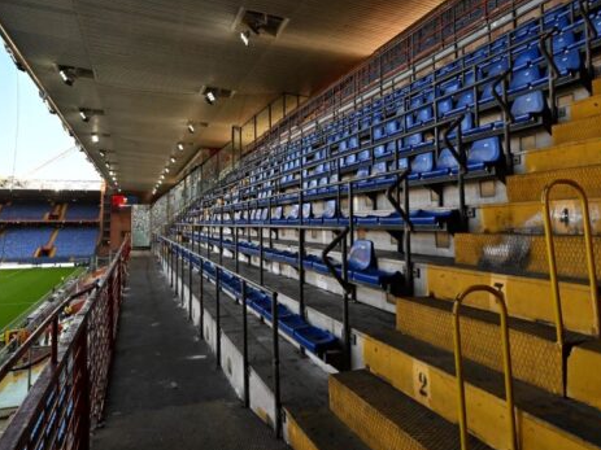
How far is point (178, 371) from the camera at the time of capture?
369 cm

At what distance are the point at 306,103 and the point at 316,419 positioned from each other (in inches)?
300

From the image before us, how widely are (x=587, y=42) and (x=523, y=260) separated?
6.68 feet

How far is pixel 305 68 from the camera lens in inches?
311

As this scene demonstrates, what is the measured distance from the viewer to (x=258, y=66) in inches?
300

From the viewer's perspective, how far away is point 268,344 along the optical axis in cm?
335

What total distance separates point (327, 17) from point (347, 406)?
19.3ft

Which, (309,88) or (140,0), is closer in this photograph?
(140,0)

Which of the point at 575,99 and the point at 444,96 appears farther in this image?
the point at 444,96

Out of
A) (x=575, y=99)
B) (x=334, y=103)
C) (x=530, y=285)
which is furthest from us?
(x=334, y=103)

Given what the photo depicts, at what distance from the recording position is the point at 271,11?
225 inches

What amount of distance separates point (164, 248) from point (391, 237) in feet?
36.6

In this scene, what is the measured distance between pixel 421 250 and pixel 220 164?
12706 mm

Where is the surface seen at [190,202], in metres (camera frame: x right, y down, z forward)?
(-4.85, -1.00, 16.42)

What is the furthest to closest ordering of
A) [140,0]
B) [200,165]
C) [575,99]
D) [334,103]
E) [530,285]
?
[200,165], [334,103], [140,0], [575,99], [530,285]

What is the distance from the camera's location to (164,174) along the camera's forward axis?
66.8 feet

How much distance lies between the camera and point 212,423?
2620mm

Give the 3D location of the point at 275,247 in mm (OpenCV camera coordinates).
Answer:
(-358, 277, 5208)

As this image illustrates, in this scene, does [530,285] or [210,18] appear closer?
[530,285]

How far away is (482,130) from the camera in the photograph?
333 centimetres

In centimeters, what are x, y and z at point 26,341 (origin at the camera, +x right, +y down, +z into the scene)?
(-100, 42, 136)

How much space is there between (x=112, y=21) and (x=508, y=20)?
230 inches

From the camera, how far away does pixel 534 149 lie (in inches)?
114
